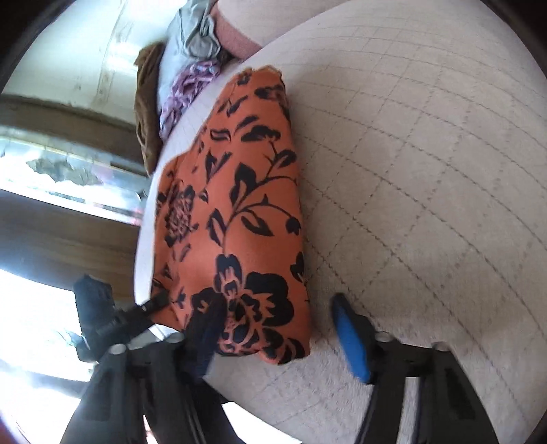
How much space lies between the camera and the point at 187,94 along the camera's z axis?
1.661 feet

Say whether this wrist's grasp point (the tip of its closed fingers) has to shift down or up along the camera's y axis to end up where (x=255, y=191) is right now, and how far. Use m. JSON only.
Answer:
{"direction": "up", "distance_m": 0.066}

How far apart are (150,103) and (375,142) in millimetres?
778

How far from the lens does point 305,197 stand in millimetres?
192

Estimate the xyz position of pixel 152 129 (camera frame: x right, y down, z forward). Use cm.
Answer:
(-45.1, -38.2, 60.6)

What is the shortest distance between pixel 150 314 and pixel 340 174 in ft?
0.845

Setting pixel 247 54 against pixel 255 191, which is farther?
pixel 247 54

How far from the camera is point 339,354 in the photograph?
0.413 feet

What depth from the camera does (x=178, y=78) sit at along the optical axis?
0.452m

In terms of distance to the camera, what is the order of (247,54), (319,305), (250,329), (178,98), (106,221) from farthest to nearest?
(106,221) > (178,98) > (247,54) > (319,305) > (250,329)

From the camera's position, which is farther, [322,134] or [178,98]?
[178,98]

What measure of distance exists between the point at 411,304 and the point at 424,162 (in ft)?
0.343

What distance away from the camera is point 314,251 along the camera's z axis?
0.578 ft

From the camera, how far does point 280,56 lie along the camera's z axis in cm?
27.9

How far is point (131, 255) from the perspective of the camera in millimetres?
839

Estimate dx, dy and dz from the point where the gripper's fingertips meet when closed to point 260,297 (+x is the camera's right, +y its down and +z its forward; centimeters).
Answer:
(-1.0, 0.3, -0.5)

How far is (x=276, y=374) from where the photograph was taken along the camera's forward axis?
0.158m

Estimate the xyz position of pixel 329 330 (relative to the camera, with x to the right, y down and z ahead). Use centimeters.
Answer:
(4.1, 7.6, 14.8)

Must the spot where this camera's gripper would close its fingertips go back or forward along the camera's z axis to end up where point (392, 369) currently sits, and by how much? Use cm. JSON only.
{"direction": "back", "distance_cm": 7.6}

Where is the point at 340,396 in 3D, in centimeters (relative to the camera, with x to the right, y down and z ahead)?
(4.8, 12.2, 11.7)

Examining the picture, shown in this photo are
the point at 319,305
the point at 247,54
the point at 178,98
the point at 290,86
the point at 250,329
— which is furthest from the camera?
the point at 178,98

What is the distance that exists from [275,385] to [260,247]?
0.132 m

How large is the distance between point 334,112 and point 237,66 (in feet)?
1.263

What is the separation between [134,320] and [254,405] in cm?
16.5

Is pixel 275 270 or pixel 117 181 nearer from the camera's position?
pixel 275 270

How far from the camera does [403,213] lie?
131 mm

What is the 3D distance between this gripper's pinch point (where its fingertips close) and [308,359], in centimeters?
6.8
